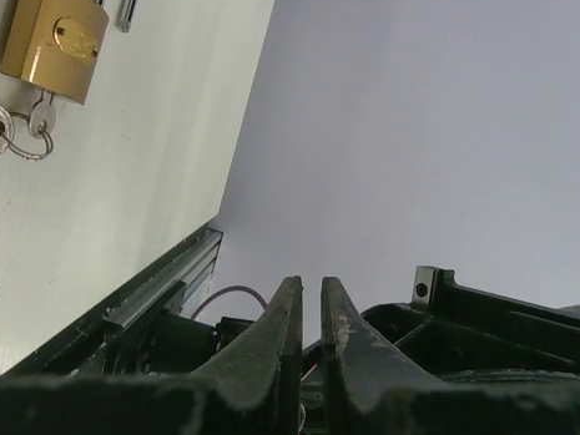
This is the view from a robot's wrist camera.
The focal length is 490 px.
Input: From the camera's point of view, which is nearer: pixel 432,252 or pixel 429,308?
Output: pixel 429,308
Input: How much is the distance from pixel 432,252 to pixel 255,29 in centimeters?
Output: 42.8 centimetres
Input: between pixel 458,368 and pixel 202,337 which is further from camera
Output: pixel 202,337
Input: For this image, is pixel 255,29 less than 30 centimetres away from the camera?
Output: no
